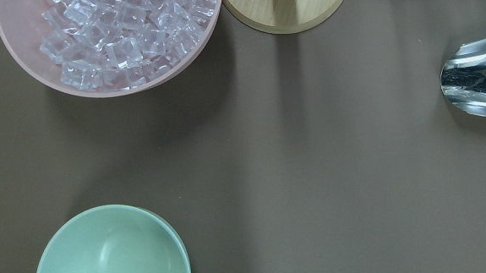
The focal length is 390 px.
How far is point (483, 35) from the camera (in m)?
0.418
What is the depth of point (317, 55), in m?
0.419
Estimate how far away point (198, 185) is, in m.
0.403
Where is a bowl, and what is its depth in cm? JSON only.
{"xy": [111, 244], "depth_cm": 39.5}
